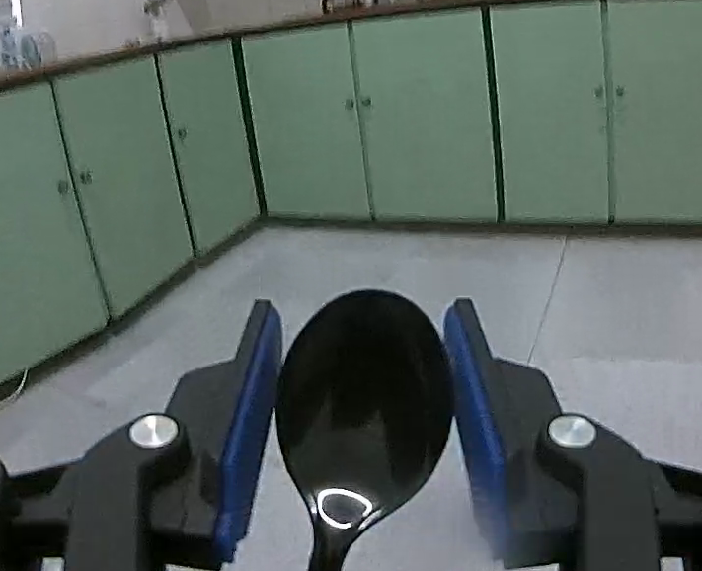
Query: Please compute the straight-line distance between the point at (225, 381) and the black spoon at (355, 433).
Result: Close to 3 centimetres.
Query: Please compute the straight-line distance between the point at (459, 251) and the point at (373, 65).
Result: Close to 65 centimetres.
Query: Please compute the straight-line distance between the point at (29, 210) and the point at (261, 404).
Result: Close to 150 centimetres.
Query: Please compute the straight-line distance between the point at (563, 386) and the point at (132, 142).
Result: Close to 131 centimetres.
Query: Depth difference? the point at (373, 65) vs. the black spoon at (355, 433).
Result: 175 centimetres, approximately.
